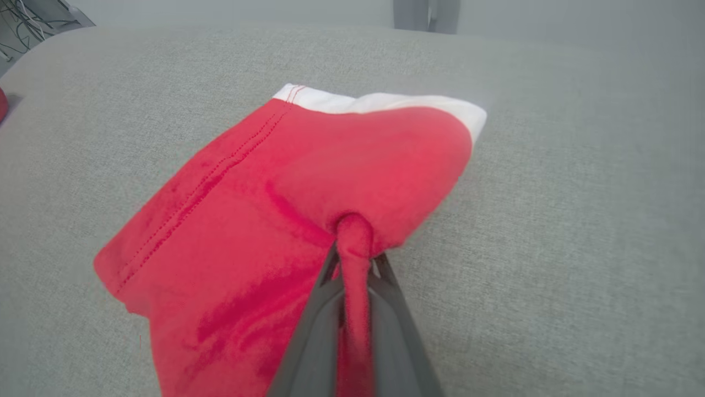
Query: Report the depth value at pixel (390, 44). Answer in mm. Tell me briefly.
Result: The depth is 260mm.
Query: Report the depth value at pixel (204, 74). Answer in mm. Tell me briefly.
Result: The depth is 272mm.
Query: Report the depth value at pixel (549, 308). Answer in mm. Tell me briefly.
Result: The depth is 145mm.
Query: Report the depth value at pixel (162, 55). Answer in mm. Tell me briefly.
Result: The depth is 302mm.
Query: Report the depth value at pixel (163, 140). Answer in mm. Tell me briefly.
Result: The depth is 233mm.
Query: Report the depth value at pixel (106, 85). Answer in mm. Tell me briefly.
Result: The depth is 290mm.
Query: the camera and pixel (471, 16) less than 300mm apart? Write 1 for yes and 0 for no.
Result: 0
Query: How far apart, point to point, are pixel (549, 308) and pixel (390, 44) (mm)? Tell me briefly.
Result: About 246mm apart.
